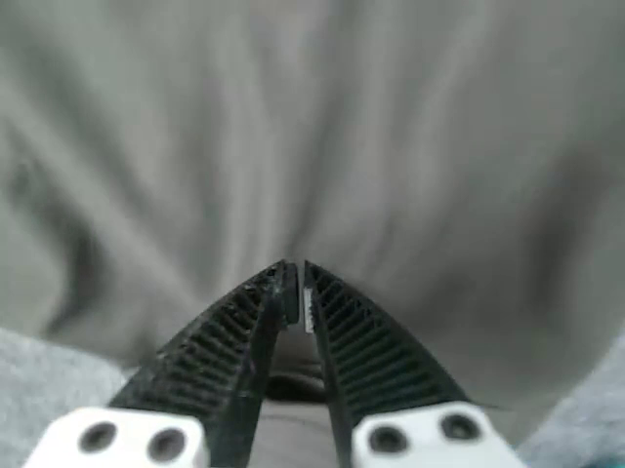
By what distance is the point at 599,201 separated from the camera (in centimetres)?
12.3

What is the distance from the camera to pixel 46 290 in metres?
0.147

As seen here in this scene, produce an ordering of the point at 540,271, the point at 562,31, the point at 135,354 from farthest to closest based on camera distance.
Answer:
the point at 135,354 → the point at 540,271 → the point at 562,31

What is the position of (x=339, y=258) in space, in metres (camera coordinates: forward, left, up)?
(0.137, -0.010, -0.010)

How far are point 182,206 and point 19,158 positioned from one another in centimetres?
5.0

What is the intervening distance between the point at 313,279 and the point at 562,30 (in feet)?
0.294

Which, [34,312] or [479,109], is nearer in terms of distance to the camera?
[479,109]

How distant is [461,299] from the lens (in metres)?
0.139

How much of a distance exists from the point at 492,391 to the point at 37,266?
0.154 meters

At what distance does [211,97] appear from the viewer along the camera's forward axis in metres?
0.124

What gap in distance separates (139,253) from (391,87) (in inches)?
3.63

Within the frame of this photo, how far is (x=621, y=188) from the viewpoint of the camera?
12.1cm

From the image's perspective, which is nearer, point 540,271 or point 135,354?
point 540,271

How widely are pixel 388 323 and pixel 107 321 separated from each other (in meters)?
0.101

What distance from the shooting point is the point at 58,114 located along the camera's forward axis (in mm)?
128

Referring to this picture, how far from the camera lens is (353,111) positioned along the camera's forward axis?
0.122m

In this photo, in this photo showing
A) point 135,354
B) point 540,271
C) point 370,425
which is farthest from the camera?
point 135,354

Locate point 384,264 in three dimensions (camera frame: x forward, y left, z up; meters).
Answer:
(0.137, -0.024, -0.012)

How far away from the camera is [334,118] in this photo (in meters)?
0.123

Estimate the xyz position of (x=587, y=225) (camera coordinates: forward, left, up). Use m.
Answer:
(0.126, -0.079, 0.000)

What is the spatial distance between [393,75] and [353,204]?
3.7 centimetres

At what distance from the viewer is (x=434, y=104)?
119 mm

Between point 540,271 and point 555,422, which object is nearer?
point 540,271
